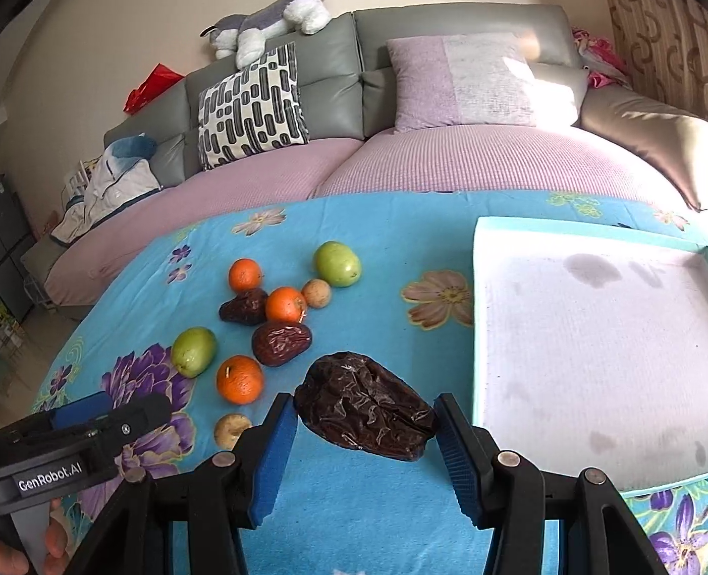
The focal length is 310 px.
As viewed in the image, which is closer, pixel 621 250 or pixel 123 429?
pixel 123 429

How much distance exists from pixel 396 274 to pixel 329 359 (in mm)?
175

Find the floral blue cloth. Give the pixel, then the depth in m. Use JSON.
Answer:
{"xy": [394, 519], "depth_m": 0.124}

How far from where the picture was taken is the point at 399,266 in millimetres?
289

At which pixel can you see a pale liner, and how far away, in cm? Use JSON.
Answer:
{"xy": [601, 347], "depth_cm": 16.4}

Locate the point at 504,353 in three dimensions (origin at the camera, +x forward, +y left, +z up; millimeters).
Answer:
(185, -100, -42)

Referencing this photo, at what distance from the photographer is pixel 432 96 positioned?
25.86 inches

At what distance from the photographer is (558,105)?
2.151ft

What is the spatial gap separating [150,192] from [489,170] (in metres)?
1.349

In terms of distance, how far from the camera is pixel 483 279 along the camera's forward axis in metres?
0.242

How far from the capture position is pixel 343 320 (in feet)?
0.820

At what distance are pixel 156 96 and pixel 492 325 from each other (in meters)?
1.803

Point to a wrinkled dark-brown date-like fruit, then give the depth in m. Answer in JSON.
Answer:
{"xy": [364, 413], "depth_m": 0.101}

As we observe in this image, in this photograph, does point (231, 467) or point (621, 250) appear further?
point (621, 250)

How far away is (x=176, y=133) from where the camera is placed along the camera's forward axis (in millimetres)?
1131

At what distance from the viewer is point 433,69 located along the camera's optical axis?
2.136ft

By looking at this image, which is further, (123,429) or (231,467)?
(123,429)

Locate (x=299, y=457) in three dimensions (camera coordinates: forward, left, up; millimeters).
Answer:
(162, 33, -101)

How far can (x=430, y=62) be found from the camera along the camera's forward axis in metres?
0.656

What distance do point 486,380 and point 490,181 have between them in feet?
1.169
